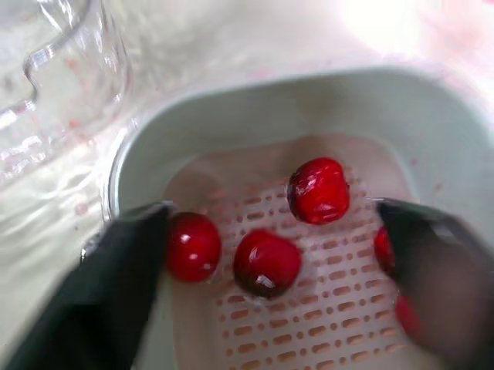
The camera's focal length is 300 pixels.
[request] In the picture, if the colander slid a little to the right, would the sideways gap between the colander and the glossy red cherry at (318, 188) widen?
A. yes B. no
[reply] B
[request] Trading the positions of the colander and the glossy red cherry at (318, 188), which of them, the colander or the glossy red cherry at (318, 188), moves to the left?
A. the colander B. the glossy red cherry
[reply] B
